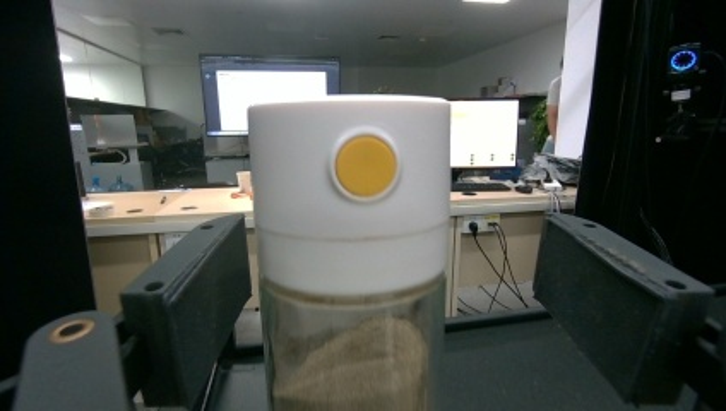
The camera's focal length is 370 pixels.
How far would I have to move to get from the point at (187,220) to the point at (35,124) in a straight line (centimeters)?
~48 centimetres
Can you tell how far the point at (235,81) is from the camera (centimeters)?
~352 centimetres
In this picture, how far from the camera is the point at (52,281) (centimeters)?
~108 centimetres
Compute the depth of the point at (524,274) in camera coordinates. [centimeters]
~157 centimetres
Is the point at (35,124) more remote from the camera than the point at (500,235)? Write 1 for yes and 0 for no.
0
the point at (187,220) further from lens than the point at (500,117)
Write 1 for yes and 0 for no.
0
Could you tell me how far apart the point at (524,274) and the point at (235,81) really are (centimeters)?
~310 centimetres
